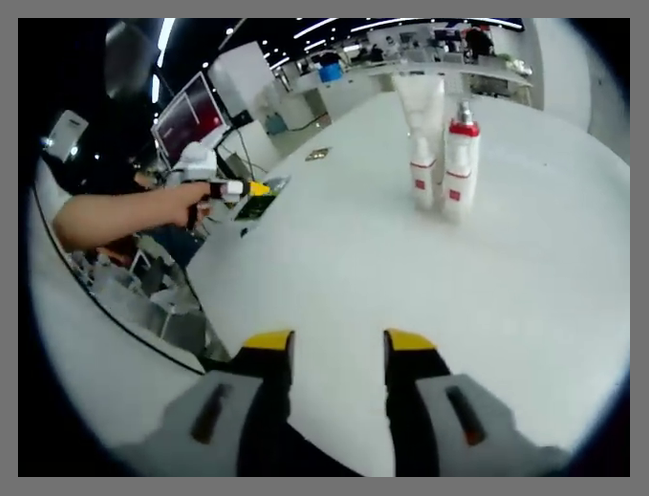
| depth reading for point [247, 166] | 1772mm |
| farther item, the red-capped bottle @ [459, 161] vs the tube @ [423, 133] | The tube |
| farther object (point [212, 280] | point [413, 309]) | Point [212, 280] |
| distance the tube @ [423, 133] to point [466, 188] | 84mm |
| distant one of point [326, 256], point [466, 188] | Point [326, 256] |
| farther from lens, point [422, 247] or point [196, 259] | Point [196, 259] |
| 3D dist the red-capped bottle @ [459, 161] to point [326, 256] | 215mm |
